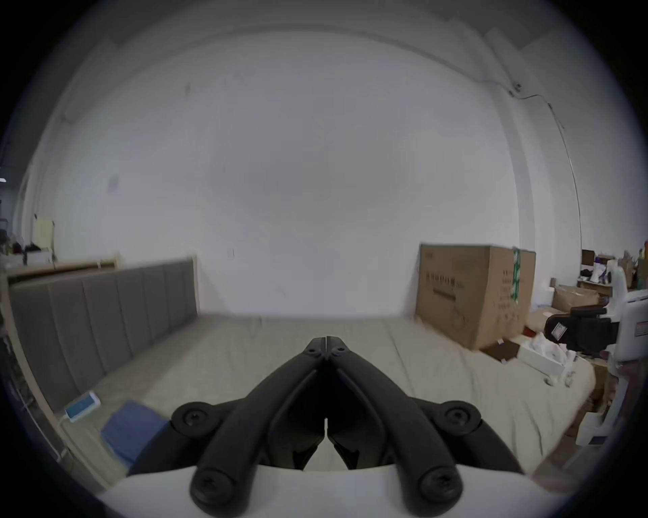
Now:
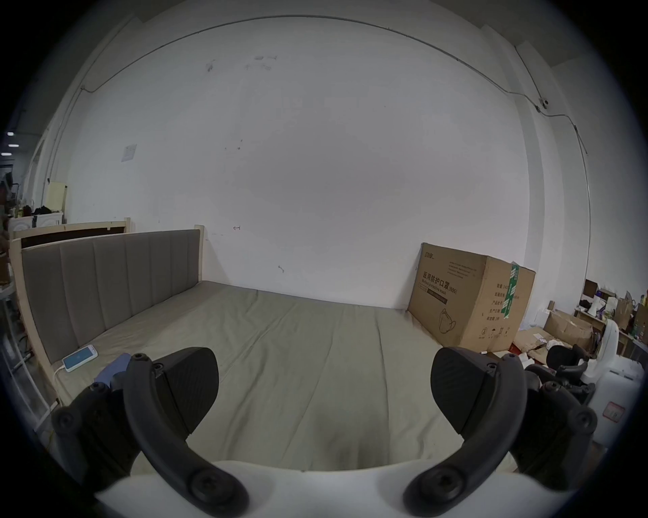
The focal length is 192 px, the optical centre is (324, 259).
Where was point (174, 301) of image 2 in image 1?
[175, 337]
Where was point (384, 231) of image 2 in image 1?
[381, 239]
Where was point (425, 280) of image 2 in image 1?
[429, 281]
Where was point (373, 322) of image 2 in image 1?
[385, 333]
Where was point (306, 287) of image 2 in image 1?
[310, 307]
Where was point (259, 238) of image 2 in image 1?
[255, 262]
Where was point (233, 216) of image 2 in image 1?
[226, 243]
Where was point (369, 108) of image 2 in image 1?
[349, 118]
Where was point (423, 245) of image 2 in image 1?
[422, 246]
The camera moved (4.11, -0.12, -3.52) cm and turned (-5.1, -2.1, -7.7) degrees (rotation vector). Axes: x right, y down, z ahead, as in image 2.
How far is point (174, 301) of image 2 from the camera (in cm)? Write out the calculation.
Same point in image 1: (175, 337)
Lens distortion: too large to triangulate
Depth by eye ≈ 78.9 cm
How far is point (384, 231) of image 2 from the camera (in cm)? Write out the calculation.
Same point in image 1: (381, 239)
Lens distortion: small
Corrected for the turn = (381, 239) rotated by (5.1, 2.1, 7.7) degrees = (393, 230)
Parallax in x = 393 − 384 = 9 px, too small to triangulate
Depth by eye ≈ 120.8 cm
